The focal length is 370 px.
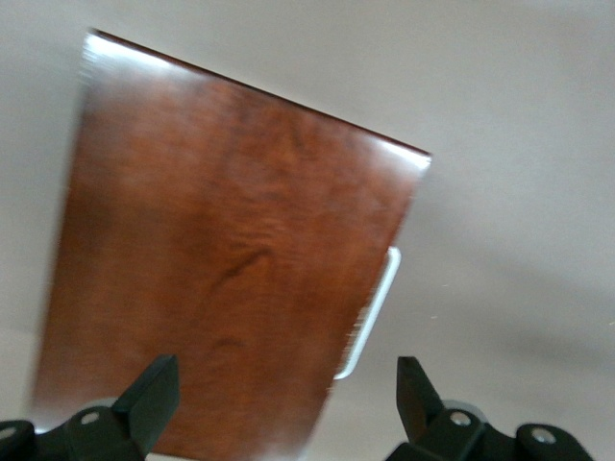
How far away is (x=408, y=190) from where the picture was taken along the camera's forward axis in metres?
0.301

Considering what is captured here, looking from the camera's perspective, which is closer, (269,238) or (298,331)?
(269,238)

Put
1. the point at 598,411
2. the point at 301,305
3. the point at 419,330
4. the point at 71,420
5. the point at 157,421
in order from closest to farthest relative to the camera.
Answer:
the point at 71,420
the point at 157,421
the point at 301,305
the point at 419,330
the point at 598,411

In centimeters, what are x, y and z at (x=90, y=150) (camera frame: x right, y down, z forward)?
(-16.0, -6.1, 26.9)

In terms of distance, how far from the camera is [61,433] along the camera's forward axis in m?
0.103

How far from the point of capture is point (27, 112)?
17.56 inches

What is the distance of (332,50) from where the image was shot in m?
0.459

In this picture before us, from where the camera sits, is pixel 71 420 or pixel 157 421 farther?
pixel 157 421

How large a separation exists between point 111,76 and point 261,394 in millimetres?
288

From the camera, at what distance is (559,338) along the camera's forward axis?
2.035 ft

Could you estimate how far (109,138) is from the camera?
0.879 ft

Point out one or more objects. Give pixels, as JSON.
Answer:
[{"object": "handle", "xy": [370, 313]}]

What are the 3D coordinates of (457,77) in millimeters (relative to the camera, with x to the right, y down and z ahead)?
(192, -206, 483)

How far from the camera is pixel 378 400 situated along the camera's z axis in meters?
0.618

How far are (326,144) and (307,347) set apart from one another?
0.581 ft

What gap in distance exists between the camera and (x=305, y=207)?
11.71 inches

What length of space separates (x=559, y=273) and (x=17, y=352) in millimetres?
828

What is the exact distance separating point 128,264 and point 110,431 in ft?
0.727
